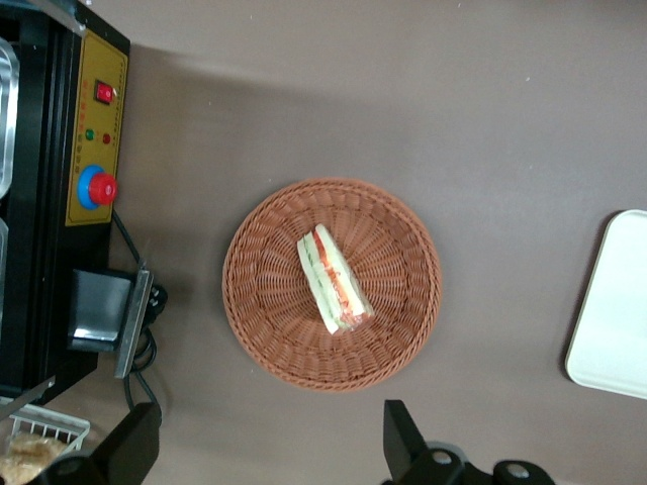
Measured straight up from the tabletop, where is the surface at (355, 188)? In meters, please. Relative to the tabletop, the height of the surface at (355, 188) is 0.053 meters.
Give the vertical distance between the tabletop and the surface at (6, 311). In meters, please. The surface at (6, 311) is 0.153 meters above the tabletop.
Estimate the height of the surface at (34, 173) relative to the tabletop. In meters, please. The surface at (34, 173) is 0.151 meters above the tabletop.
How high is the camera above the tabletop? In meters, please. The lens's height over the tabletop is 0.575 meters.
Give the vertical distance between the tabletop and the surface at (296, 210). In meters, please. Measured up from the tabletop, the surface at (296, 210) is at 0.020 meters.
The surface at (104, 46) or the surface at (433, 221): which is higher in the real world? Of the surface at (104, 46) and the surface at (433, 221), the surface at (104, 46) is higher.
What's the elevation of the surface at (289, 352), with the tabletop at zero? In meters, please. Relative to the tabletop, the height of the surface at (289, 352) is 0.028 meters.
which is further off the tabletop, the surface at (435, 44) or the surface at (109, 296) Of the surface at (435, 44) and the surface at (109, 296), the surface at (109, 296) is higher.
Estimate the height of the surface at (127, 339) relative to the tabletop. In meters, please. The surface at (127, 339) is 0.100 meters above the tabletop.
